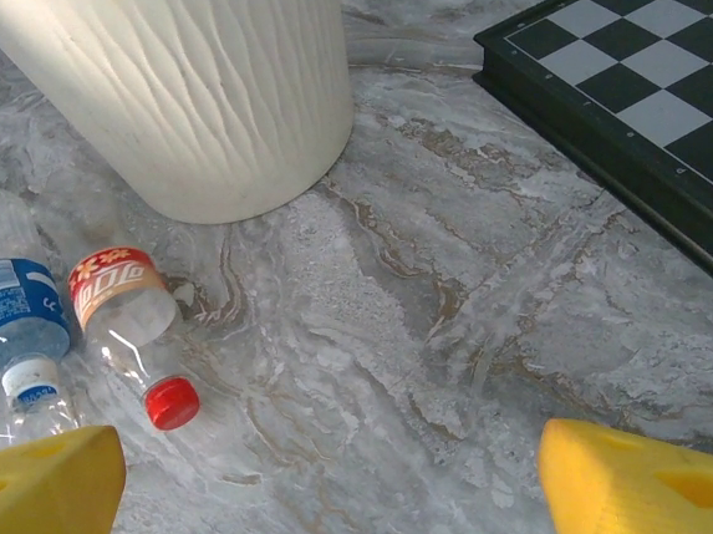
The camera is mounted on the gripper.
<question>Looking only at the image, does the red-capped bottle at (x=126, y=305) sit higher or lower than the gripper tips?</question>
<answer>higher</answer>
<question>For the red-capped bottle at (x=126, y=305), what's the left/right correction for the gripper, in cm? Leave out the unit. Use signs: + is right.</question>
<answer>-13</answer>
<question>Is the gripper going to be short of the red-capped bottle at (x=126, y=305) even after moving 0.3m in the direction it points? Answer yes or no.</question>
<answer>no</answer>
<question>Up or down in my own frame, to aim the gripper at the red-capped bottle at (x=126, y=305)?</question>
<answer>down</answer>
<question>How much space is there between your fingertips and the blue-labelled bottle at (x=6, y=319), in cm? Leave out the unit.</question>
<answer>31</answer>
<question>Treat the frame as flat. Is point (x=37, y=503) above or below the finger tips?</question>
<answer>below</answer>
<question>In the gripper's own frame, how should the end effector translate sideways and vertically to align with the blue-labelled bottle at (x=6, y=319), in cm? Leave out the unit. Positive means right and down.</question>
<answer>(-21, 10)</answer>
